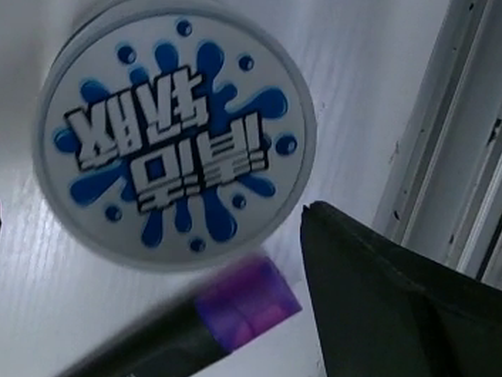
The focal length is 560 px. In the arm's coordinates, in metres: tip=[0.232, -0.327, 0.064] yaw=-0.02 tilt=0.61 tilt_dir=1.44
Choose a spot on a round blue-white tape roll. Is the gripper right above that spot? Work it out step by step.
Round blue-white tape roll: pixel (177, 128)
Going straight down, the gripper lands at: (146, 209)
Gap right in the picture ≈ 0.006 m
Gap up in the picture ≈ 0.027 m
Picture right, in the arm's axes = (cos(yaw), sin(yaw)) = (cos(-0.02), sin(-0.02)) = (1.000, -0.020)
Picture up, in the arm's axes = (-sin(yaw), cos(yaw)) = (0.020, 1.000)
Move = gap right * picture right + gap up * picture up = 0.006 * (1.000, -0.020) + 0.027 * (0.020, 1.000) = (0.007, 0.027) m
New position = tip + move = (0.232, -0.327) + (0.007, 0.027) = (0.239, -0.300) m
Distance to move = sqrt(0.007^2 + 0.027^2) = 0.028 m
Lined up (within 0.02 m)? 0.028 >= 0.02, so no
